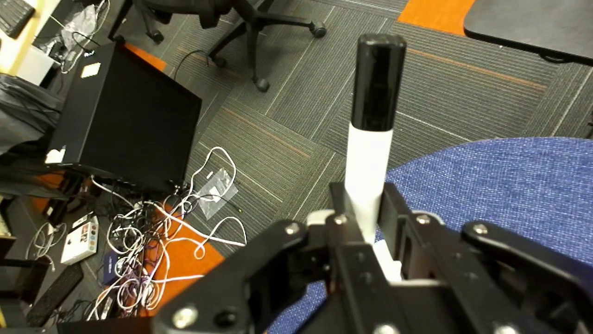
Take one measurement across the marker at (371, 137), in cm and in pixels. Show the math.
Real span ~ 1.8 cm
Opposite edges: (349, 134), (391, 140)
Apparent span = sqrt((391 - 349)**2 + (140 - 134)**2) = 42 px
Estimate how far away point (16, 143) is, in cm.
118.0
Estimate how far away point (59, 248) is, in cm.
170.4
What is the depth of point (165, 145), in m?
1.42
